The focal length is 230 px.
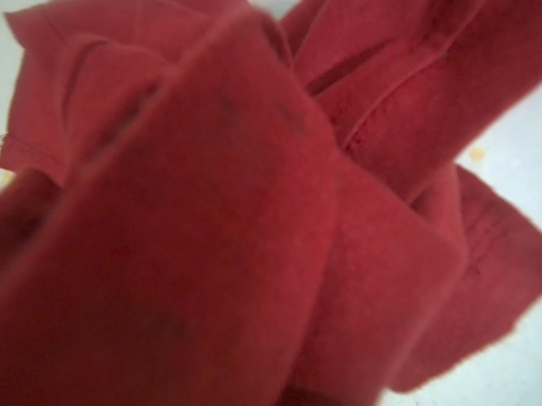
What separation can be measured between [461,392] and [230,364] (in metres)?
0.14

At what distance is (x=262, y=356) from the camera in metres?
0.06

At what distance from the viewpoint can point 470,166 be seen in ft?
0.35

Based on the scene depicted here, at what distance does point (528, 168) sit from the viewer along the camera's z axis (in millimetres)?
103

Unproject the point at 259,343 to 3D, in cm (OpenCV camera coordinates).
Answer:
(-0.3, 3.1, 5.4)

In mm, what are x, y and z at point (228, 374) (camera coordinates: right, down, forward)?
(-10, 36, 52)

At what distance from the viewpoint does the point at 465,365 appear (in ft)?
0.40

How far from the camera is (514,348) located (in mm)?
117

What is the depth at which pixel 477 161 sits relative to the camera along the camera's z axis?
0.10 metres

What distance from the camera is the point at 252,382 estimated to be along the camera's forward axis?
53 millimetres

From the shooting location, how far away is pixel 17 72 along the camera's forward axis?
5.78 inches

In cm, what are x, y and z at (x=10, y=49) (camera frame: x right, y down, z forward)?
(-18.3, -10.1, 14.7)

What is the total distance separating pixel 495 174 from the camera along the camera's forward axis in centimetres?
10.5
